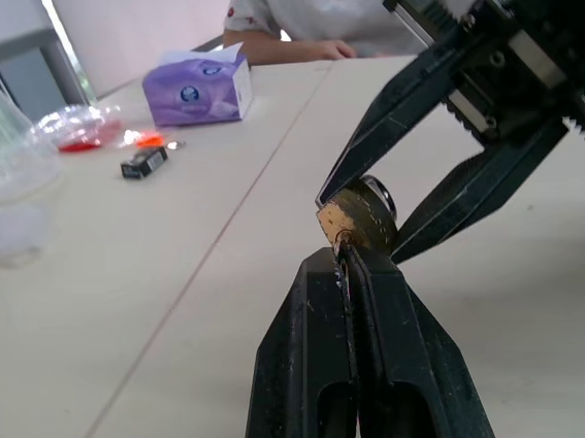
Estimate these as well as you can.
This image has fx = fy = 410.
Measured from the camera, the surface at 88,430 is 20.1cm away.
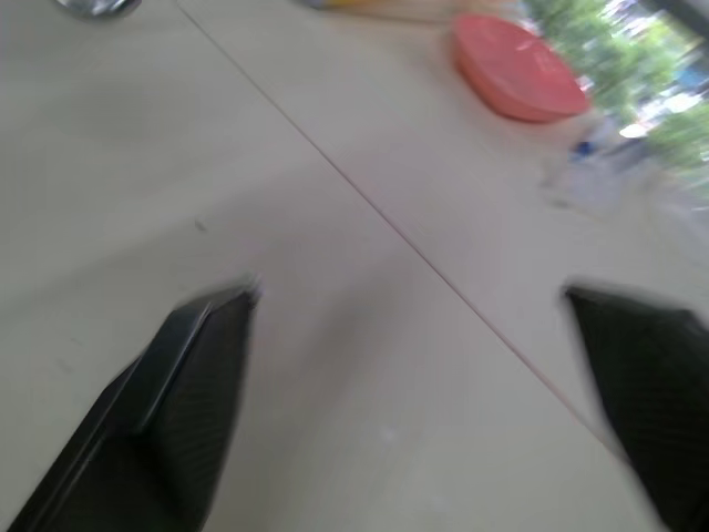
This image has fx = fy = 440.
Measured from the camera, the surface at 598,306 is 8.6cm away.
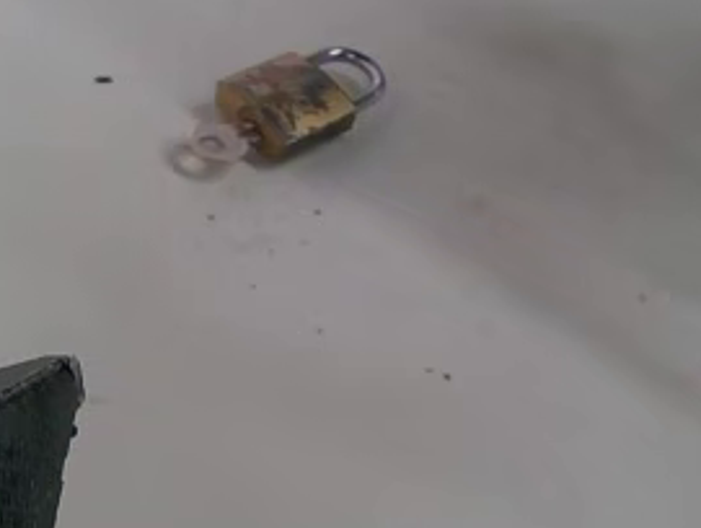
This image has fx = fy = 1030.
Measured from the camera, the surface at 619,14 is 29.2cm away.
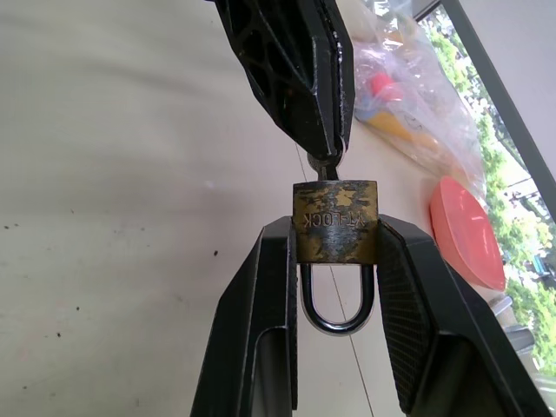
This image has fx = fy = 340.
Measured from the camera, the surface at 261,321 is 6.0cm away.
